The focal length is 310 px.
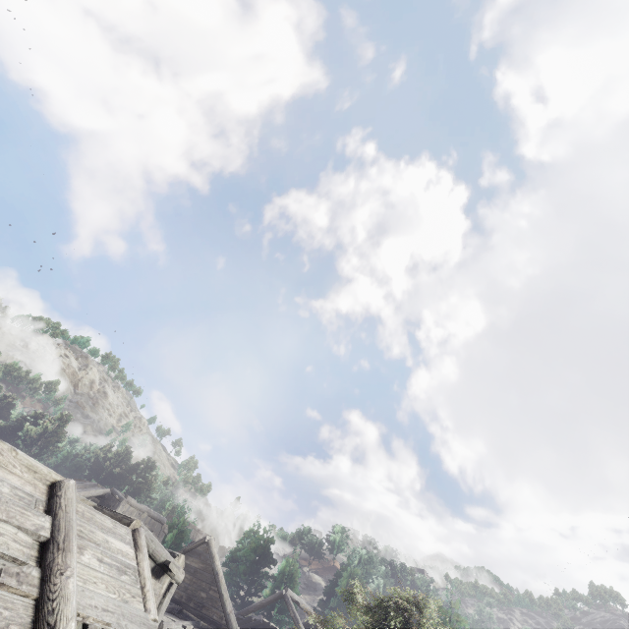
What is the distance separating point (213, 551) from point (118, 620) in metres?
13.6

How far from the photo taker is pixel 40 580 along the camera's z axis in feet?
17.0

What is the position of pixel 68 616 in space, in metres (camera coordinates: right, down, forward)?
(-3.71, 4.55, 4.74)

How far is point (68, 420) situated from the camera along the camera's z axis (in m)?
56.5

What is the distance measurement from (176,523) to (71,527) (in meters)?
31.0

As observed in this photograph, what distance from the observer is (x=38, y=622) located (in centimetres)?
461

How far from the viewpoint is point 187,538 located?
30.2 m

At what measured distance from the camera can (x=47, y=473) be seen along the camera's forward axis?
23.5ft

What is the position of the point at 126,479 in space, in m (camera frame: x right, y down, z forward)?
(-41.89, 36.64, 70.00)

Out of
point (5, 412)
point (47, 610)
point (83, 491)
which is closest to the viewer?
point (47, 610)

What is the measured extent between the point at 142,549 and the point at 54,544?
2.86 metres

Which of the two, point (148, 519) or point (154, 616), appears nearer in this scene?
point (154, 616)

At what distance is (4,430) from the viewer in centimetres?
5250

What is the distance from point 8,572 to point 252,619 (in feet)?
81.2

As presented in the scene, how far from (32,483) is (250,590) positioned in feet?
132

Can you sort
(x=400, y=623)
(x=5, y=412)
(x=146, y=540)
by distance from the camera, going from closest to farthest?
(x=146, y=540), (x=400, y=623), (x=5, y=412)

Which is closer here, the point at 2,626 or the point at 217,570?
the point at 2,626

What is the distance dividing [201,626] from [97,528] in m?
11.8

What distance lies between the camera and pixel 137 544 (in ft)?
26.4

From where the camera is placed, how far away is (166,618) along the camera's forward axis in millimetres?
14227

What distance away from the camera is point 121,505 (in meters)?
23.9

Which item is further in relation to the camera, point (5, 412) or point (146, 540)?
point (5, 412)

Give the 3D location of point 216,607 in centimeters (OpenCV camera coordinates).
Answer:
(-466, 1399, 1500)
